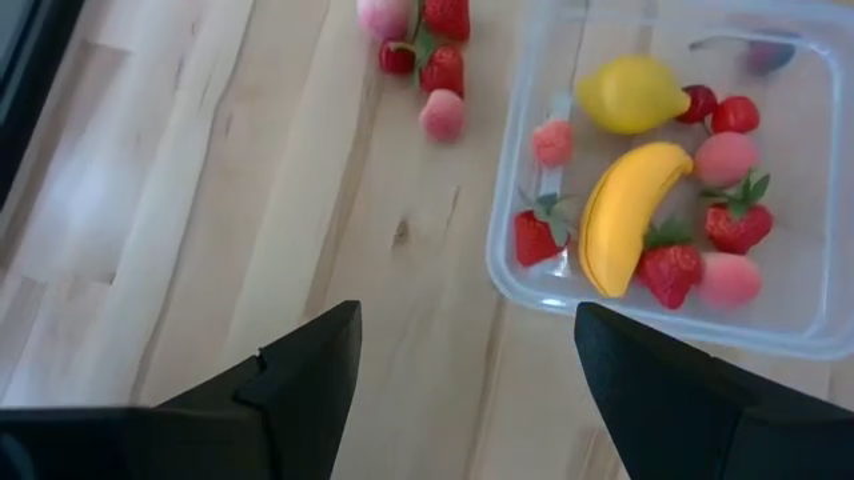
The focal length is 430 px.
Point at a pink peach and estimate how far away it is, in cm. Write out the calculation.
Location: (727, 152)
Opposite edges: (726, 132), (726, 187)
Span in the image = 187 - 132 = 55 px
Real span: about 3.1 cm
Distance = focal length * real span / span in the image = 430 * 3.1 / 55 = 24.2 cm
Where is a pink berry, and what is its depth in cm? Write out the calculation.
Location: (443, 112)
Opposite edges: (432, 139), (455, 93)
Span in the image = sqrt((455 - 432)^2 + (139 - 93)^2) = 51 px
Real span: about 3.0 cm
Distance = focal length * real span / span in the image = 430 * 3.0 / 51 = 25.3 cm
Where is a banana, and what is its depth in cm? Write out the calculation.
Location: (645, 172)
Opposite edges: (588, 278), (662, 142)
Span in the image = sqrt((662 - 588)^2 + (278 - 142)^2) = 155 px
Real span: about 8.5 cm
Distance = focal length * real span / span in the image = 430 * 8.5 / 155 = 23.6 cm
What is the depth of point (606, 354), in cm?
9.1
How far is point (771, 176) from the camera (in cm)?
26.3
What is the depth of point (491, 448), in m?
0.251
